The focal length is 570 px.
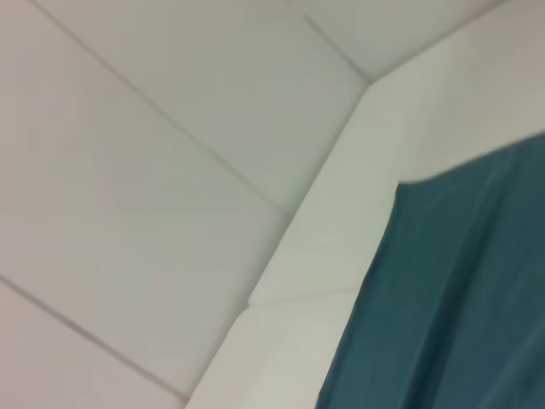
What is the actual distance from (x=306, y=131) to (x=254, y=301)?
381 millimetres

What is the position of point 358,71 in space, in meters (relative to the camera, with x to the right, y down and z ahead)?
(0.188, -0.290, 1.250)

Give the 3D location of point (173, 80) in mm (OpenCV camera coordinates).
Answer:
(-178, -225, 1040)

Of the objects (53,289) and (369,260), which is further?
(53,289)

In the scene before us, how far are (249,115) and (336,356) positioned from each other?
577mm

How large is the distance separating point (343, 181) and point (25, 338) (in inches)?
22.05

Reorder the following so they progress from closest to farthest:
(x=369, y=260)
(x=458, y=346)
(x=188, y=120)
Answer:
(x=458, y=346), (x=369, y=260), (x=188, y=120)

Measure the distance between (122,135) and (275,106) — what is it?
12.44 inches

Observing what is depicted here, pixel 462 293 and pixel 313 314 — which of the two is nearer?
pixel 462 293

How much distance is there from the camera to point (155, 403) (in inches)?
35.63

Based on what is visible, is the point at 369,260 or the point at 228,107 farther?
the point at 228,107

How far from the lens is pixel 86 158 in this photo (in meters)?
0.933

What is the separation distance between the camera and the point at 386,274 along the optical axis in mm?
685

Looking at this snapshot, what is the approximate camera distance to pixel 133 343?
0.908 m

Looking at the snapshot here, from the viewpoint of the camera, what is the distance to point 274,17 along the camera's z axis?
1.175 meters

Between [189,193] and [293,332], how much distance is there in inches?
13.58

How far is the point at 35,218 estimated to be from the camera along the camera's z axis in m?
0.876

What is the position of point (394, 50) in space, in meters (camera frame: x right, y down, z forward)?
(0.247, -0.312, 1.162)

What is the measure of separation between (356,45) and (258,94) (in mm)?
249

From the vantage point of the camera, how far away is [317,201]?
104.4cm

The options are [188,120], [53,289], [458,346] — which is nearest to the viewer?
[458,346]

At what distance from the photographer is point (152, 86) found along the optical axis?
1.016 m

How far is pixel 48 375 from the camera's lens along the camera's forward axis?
0.841m
